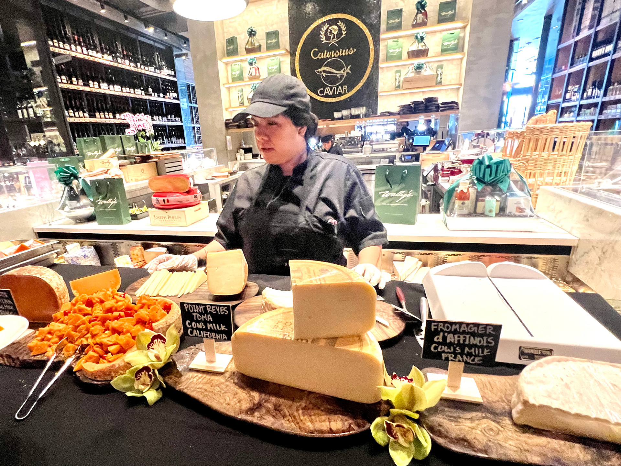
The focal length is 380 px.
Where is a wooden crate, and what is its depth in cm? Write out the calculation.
Pixel: (179, 216)
Edge pixels: (151, 220), (209, 211)
Apparent span = sqrt((209 - 151)^2 + (220 - 211)^2) = 59 px
Actual span ≈ 25.7 cm
Depth = focal length * actual span / apparent span = 380 * 25.7 / 59 = 165.5 cm
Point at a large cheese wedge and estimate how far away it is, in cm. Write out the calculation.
Pixel: (308, 359)
Edge pixels: (232, 339), (382, 378)
Apparent span = sqrt((382 - 232)^2 + (378 - 339)^2) = 155 px
Actual span ≈ 25.8 cm
Depth = focal length * actual span / apparent span = 380 * 25.8 / 155 = 63.3 cm
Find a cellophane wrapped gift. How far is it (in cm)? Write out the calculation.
Pixel: (489, 191)
Edge pixels: (444, 195), (528, 189)
Apparent span = sqrt((528 - 444)^2 + (195 - 189)^2) = 84 px
Actual span ≈ 30.0 cm
Depth = focal length * actual span / apparent span = 380 * 30.0 / 84 = 135.7 cm
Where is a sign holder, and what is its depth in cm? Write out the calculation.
Pixel: (460, 353)
Edge pixels: (459, 401), (461, 322)
Apparent span = sqrt((461 - 459)^2 + (401 - 322)^2) = 79 px
Actual span ≈ 12.2 cm
Depth = focal length * actual span / apparent span = 380 * 12.2 / 79 = 58.7 cm
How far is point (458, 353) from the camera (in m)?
0.59
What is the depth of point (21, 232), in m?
1.70
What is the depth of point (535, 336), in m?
0.67
